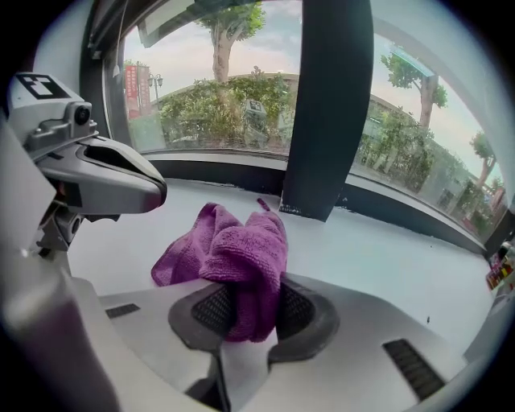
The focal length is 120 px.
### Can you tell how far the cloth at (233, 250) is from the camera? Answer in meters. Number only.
0.078

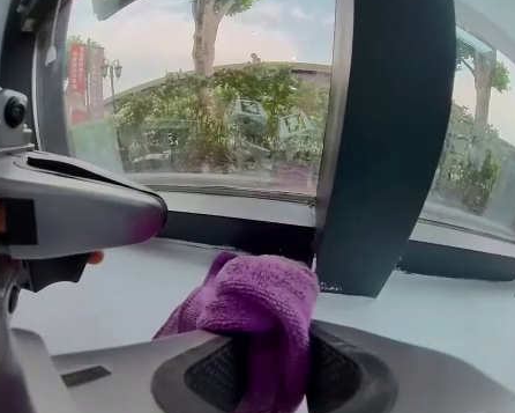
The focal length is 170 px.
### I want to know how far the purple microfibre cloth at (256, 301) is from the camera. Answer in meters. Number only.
0.073

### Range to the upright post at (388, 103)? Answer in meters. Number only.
0.087

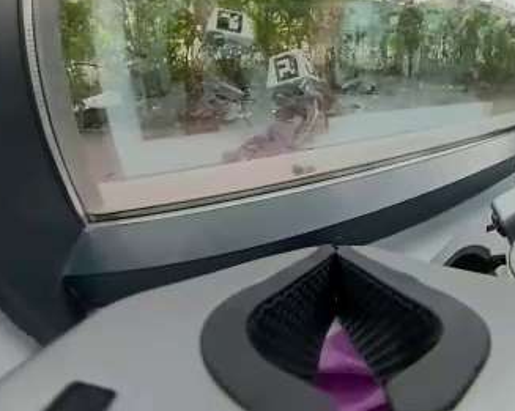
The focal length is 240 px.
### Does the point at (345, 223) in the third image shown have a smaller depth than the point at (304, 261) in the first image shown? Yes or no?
No.

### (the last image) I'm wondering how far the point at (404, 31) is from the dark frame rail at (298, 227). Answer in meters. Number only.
0.280

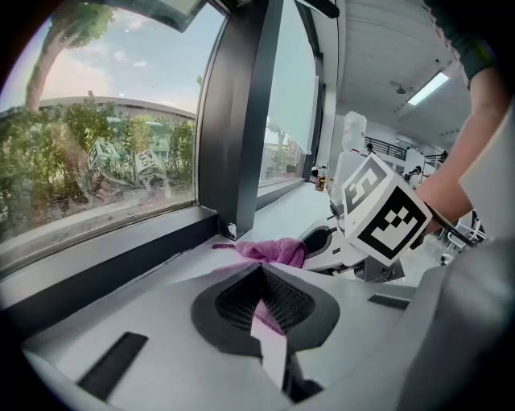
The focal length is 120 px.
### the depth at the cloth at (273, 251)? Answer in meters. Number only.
0.177

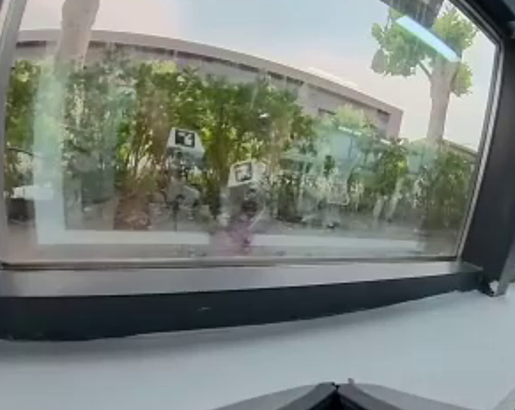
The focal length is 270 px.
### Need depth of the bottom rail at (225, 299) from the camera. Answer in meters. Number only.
0.300

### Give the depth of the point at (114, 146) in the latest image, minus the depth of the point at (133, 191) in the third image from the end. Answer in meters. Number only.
0.052

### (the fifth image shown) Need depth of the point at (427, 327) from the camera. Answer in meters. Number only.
0.316

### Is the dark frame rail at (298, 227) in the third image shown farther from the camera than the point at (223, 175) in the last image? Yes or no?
No.

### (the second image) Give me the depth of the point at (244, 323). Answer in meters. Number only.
0.070

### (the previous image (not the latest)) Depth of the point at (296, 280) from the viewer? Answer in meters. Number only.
0.071

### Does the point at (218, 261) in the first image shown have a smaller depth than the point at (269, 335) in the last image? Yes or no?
Yes.

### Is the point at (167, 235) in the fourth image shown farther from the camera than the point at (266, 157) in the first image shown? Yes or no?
No.

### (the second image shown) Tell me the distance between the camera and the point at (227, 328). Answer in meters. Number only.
0.071

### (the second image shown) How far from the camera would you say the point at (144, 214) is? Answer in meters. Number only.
0.083

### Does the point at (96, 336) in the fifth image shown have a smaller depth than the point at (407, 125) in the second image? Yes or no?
No.

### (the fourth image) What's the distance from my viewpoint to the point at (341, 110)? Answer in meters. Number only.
2.149

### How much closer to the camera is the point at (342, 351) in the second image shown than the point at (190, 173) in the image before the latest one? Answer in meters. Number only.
0.203

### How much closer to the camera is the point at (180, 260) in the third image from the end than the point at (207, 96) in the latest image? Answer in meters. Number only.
0.128

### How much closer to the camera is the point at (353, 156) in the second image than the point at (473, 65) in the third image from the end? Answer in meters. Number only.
0.134

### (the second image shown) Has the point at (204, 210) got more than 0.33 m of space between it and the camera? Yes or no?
No.

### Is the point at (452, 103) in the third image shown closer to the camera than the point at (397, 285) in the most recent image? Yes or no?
Yes.

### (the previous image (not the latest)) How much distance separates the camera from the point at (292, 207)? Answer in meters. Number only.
0.515

